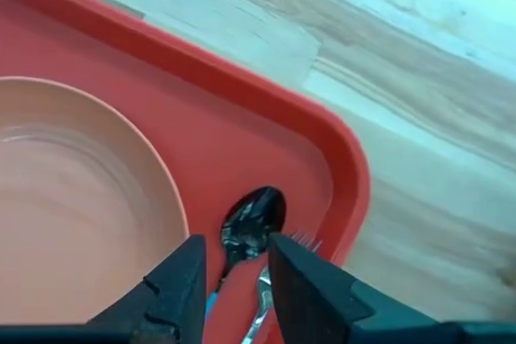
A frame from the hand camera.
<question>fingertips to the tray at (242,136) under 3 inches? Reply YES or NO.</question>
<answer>NO</answer>
